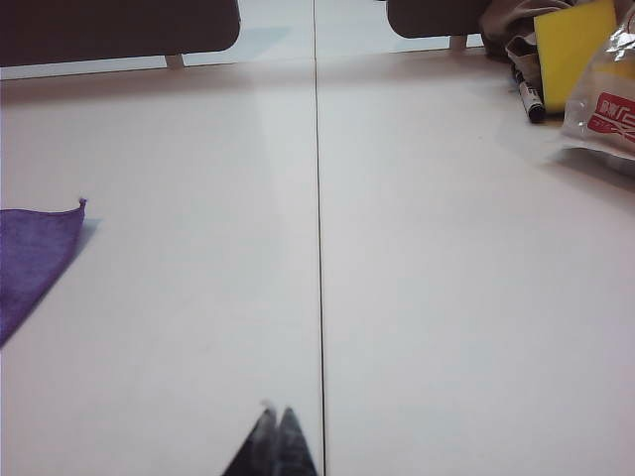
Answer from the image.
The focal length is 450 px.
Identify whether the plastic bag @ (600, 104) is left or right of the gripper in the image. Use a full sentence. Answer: Relative to the gripper, the plastic bag @ (600, 104) is on the right.
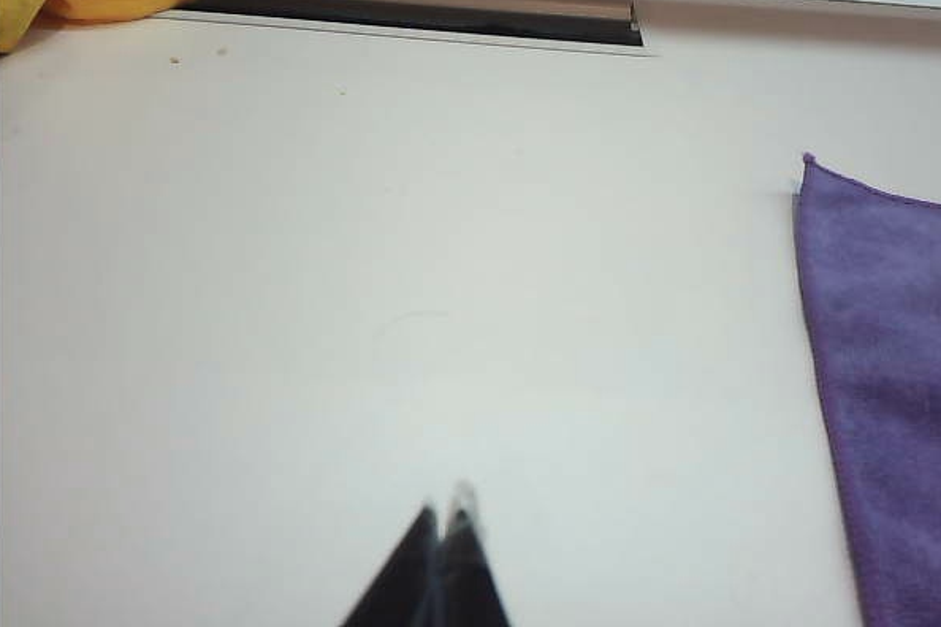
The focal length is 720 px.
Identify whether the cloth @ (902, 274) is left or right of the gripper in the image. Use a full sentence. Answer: Relative to the gripper, the cloth @ (902, 274) is on the right.
